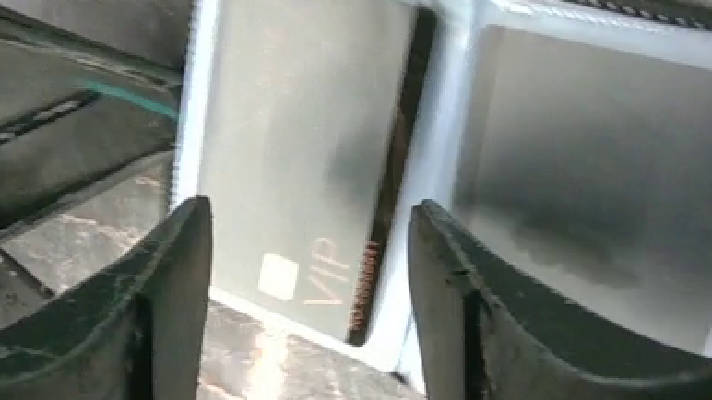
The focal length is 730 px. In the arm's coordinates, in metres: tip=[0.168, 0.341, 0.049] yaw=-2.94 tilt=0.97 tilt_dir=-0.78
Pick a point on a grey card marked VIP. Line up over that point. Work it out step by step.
Grey card marked VIP: at (303, 148)
Going straight down, the gripper lands at: (374, 196)
Gap right in the image ≈ -0.017 m
Gap up in the image ≈ 0.010 m
Image right, in the arm's axes = (cos(yaw), sin(yaw)) = (cos(-2.94), sin(-2.94)) = (-0.980, -0.200)
Image up, in the arm's axes = (-sin(yaw), cos(yaw)) = (0.200, -0.980)
Move = gap right * image right + gap up * image up = -0.017 * (-0.980, -0.200) + 0.010 * (0.200, -0.980) = (0.019, -0.006) m
Goal = tip + move = (0.168, 0.341) + (0.019, -0.006) = (0.187, 0.335) m
Length of the move = sqrt(0.019^2 + (-0.006)^2) = 0.01992 m
Lined up before the move (within 0.02 m)? 0.01992 < 0.02, so yes
